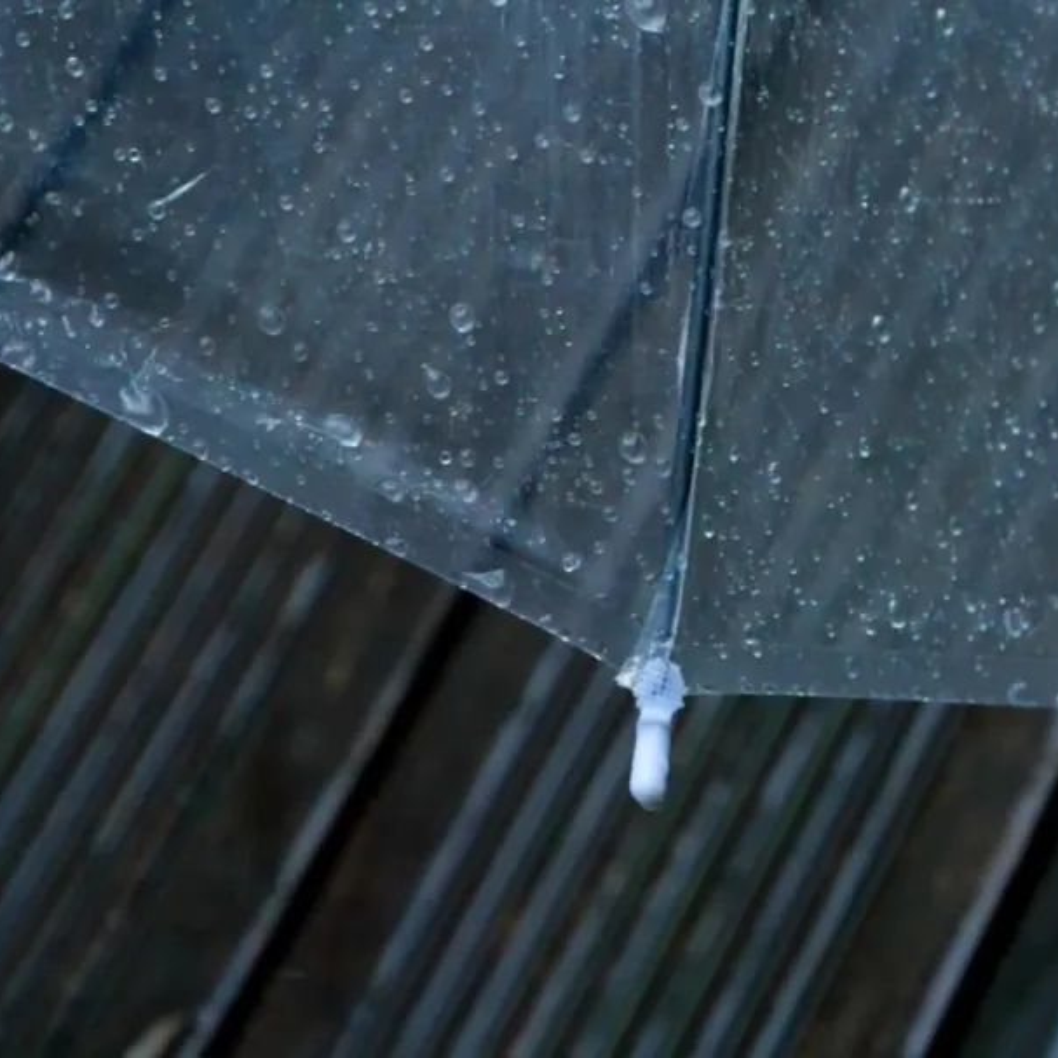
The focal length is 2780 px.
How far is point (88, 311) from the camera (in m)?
0.389
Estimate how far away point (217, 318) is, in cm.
39.0
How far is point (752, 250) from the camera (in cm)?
38.7
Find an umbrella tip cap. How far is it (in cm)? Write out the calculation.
Pixel: (652, 725)
Opposite edges: (647, 807), (657, 657)
Size in the image = sqrt((657 - 647)**2 + (807 - 657)**2) = 150 px
Actual size ~ 2.1 cm
Distance = focal length * actual size / size in the image = 2780 * 2.1 / 150 = 38.9 cm
